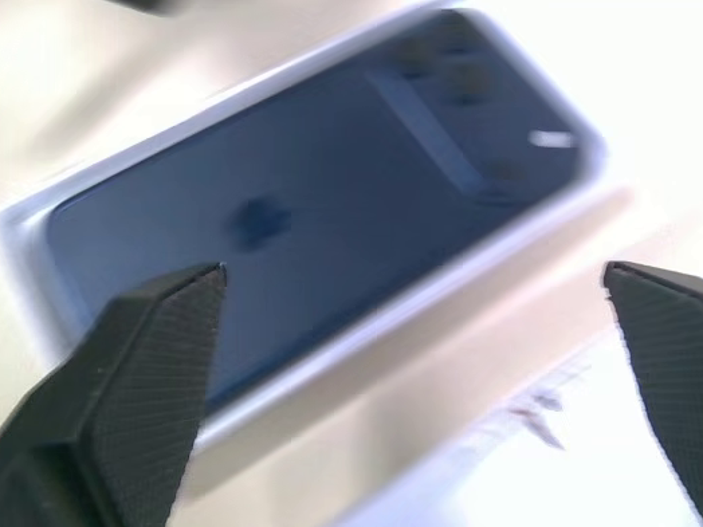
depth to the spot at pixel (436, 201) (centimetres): 16.2
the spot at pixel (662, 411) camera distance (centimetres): 8.3
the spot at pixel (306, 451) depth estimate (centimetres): 14.5
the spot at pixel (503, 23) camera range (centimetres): 18.7
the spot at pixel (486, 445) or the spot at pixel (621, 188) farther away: spot at pixel (621, 188)
